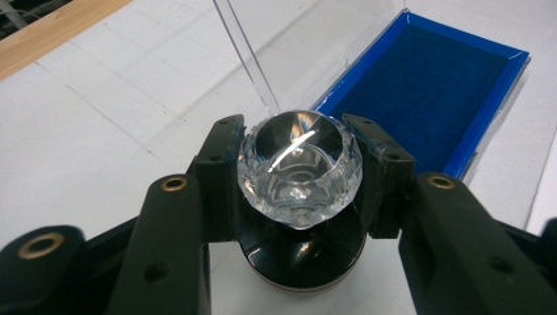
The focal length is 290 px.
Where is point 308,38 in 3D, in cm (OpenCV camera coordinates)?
(2.3, -9.3, 22.2)

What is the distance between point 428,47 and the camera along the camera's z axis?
0.611ft

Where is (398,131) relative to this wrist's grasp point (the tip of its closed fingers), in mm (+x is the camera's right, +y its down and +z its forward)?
(60, -10, 47)

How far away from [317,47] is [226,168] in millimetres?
166

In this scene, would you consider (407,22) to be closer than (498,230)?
No

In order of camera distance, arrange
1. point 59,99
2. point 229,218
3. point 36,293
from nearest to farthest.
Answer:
point 36,293
point 229,218
point 59,99

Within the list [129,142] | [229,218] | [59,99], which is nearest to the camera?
[229,218]

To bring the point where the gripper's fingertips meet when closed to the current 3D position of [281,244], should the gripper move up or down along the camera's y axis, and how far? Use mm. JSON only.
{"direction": "down", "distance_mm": 35}

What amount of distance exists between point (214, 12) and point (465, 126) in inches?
8.46

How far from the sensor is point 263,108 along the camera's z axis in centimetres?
18.9

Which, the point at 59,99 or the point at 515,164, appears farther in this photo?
the point at 59,99

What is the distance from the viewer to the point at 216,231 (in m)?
0.088

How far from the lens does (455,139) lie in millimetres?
150

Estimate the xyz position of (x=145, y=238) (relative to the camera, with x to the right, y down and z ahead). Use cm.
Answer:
(-2.8, 1.7, 5.9)

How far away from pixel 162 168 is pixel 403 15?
0.194 metres

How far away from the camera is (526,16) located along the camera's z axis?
0.708 ft

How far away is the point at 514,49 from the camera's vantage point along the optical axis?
0.177 m

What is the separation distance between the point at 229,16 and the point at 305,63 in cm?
9.8

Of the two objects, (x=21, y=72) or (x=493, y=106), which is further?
(x=21, y=72)

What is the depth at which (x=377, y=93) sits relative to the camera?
0.169 m

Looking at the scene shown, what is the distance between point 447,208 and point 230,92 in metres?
0.161

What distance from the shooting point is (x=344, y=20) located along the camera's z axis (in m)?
0.230

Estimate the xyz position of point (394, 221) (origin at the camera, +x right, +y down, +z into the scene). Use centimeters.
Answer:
(3.6, 2.0, 8.8)

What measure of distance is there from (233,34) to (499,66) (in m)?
0.163

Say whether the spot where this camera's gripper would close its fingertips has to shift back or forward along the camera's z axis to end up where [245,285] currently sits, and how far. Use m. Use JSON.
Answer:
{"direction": "forward", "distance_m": 0.027}

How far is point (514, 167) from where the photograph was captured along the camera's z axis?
0.155 meters

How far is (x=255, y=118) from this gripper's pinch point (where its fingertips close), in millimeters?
83
